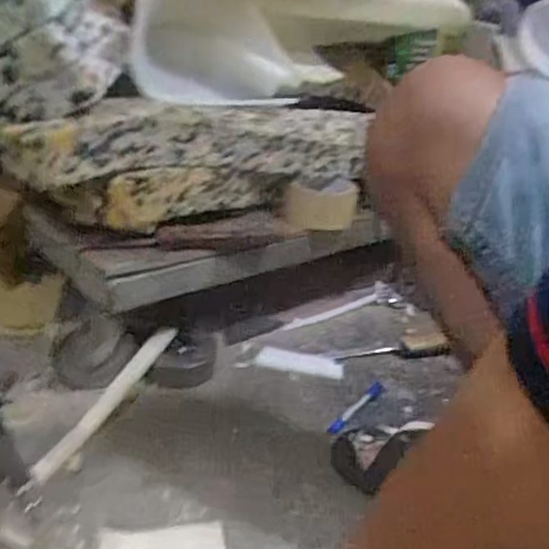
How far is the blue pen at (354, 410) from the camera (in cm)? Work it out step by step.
Opposite edges: (330, 434), (381, 384)
Actual size across the view ~ 9.2 cm
Size in pixels = sqrt((381 - 330)**2 + (434 - 384)**2) = 71 px
Focal length ~ 600 px
Depth = focal length * actual size / size in pixels = 600 * 9.2 / 71 = 77.7 cm
